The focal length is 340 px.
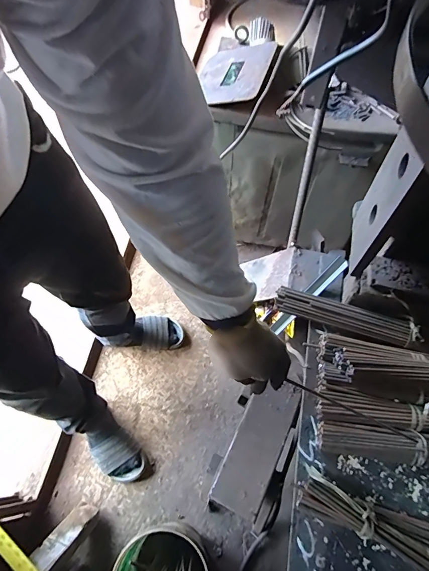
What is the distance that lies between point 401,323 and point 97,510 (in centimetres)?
83.4

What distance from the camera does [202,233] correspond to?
31.4cm

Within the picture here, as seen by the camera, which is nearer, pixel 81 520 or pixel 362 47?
pixel 362 47

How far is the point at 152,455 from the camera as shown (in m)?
0.925

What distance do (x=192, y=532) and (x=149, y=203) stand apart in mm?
878

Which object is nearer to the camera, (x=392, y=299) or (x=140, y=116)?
(x=140, y=116)

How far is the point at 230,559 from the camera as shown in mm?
816

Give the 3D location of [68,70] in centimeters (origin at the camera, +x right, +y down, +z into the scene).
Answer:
(-8.0, -11.7, 19.1)

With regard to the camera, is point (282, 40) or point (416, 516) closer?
point (416, 516)

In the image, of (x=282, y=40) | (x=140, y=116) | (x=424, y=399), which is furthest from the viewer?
(x=282, y=40)

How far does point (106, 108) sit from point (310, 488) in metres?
0.568

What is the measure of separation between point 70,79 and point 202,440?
0.926 meters

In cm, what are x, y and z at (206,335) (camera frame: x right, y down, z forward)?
(-2.6, 15.8, 108.0)

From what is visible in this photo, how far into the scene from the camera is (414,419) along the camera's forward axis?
1.883 ft

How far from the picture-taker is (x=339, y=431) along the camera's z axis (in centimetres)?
55.9

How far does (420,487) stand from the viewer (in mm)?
559

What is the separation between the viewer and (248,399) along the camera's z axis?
0.738 meters

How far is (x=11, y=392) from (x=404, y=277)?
72.2 centimetres

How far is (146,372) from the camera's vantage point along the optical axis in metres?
1.035

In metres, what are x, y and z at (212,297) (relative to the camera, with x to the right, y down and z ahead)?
(-0.002, 0.013, 0.360)

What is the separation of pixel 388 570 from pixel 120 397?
28.94 inches

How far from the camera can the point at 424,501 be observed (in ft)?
1.808

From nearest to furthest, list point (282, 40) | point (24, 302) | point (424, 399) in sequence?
point (24, 302) → point (424, 399) → point (282, 40)
